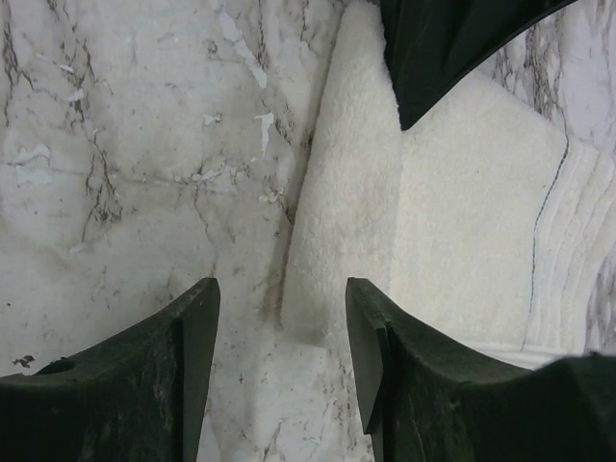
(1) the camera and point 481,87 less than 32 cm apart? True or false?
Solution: True
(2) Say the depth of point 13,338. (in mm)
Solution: Around 140 mm
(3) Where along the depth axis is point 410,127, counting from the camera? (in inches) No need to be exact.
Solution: Around 9 in
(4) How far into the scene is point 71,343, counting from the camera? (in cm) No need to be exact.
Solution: Around 15 cm
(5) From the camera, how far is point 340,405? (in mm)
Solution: Around 215 mm
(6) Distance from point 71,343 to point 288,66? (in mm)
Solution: Around 148 mm
